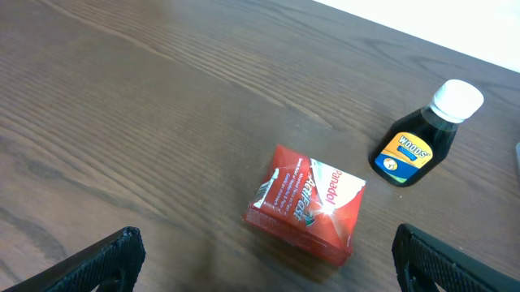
Give the depth of the red box relative to the camera. Use mm.
203

Give the depth of the dark bottle relative to the camera. Use mm.
234

Can the hand, opened 20 millimetres, get around the dark bottle? Yes or no?
No

What's the physical length of the dark bottle (mm)?
109

